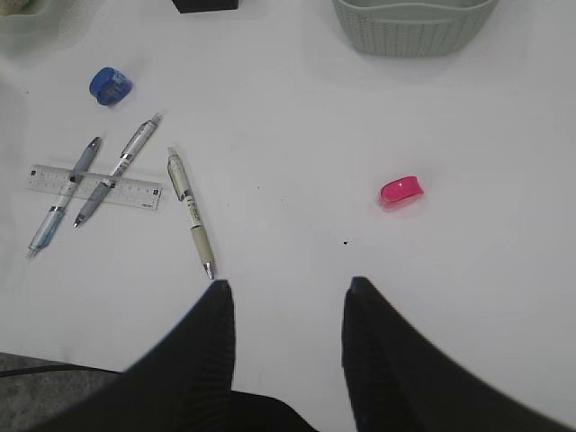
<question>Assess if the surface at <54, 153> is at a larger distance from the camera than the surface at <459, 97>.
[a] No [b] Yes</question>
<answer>[b]</answer>
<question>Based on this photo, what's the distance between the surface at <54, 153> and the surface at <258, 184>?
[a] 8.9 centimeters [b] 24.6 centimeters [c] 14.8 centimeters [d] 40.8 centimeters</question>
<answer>[b]</answer>
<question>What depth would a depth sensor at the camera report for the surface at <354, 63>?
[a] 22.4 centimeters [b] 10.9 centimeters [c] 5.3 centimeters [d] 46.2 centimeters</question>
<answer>[d]</answer>
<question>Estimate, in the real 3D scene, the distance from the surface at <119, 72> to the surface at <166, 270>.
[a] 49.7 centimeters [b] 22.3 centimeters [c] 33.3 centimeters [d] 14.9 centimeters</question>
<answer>[b]</answer>
